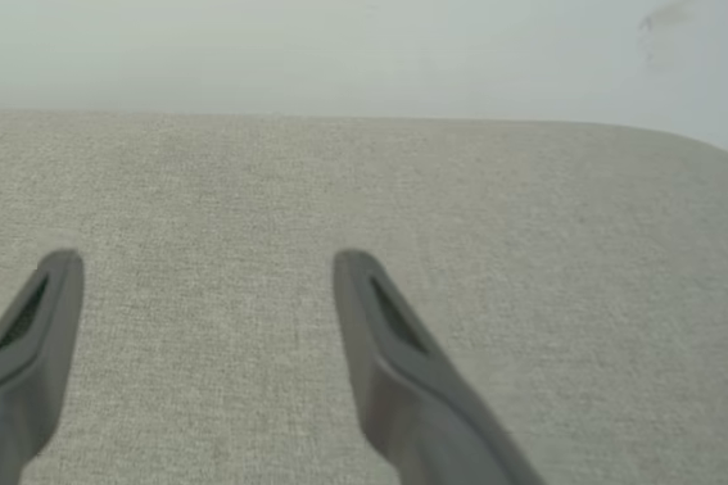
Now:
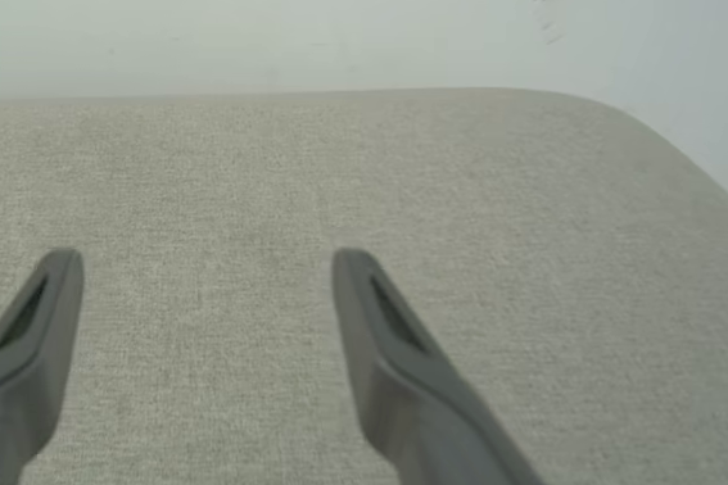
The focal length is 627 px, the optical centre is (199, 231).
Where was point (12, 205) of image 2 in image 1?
[100, 224]
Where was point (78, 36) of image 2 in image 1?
[158, 49]
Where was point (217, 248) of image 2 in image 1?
[313, 283]
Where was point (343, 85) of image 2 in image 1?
[426, 110]
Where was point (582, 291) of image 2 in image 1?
[710, 357]
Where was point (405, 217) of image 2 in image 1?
[512, 262]
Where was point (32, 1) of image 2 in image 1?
[115, 13]
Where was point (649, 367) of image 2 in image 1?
out of view
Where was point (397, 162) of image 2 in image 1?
[500, 200]
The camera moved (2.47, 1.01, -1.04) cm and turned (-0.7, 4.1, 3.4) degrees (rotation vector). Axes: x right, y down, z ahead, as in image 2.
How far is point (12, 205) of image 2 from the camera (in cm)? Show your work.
Same point in image 1: (100, 224)
Lens distortion: small
Corrected for the turn = (100, 224) rotated by (0.7, -4.1, -3.4) degrees = (53, 223)
Disparity in x = 53 - 12 = 41 px
Pixels from centre = 53 - 199 = -146 px
Depth = (focal length × move right - pixels from centre × move ahead) / disparity = (627 × 2.47 - (-146) × (-1.04)) / 41 = (1548.69 - 151.84) / 41 = 1396.85 / 41 = 34.1 cm
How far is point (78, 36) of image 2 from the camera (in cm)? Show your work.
Same point in image 1: (158, 49)
Lens distortion: small
Corrected for the turn = (158, 49) rotated by (0.7, -4.1, -3.4) degrees = (101, 43)
Disparity in x = 101 - 78 = 23 px
Pixels from centre = 101 - 199 = -98 px
Depth = (focal length × move right - pixels from centre × move ahead) / disparity = (627 × 2.47 - (-98) × (-1.04)) / 23 = (1548.69 - 101.92) / 23 = 1446.77 / 23 = 62.9 cm
